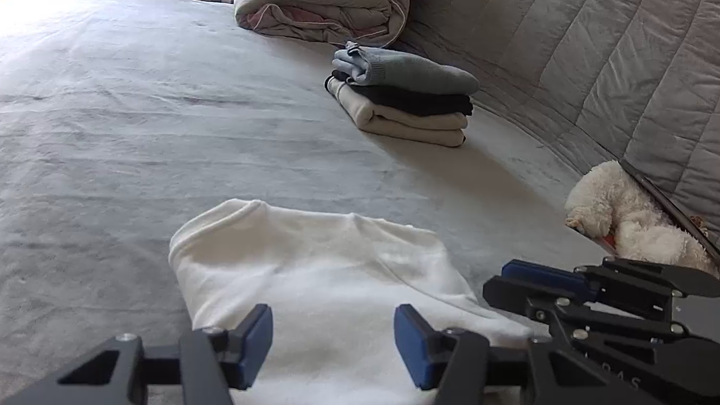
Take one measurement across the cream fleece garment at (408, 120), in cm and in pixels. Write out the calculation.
True size: about 21.2 cm
Edges: (338, 101), (464, 136)
Size in pixels = sqrt((464 - 338)^2 + (136 - 101)^2) = 131 px
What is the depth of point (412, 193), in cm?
45.0
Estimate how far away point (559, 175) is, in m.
0.671
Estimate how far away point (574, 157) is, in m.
0.717
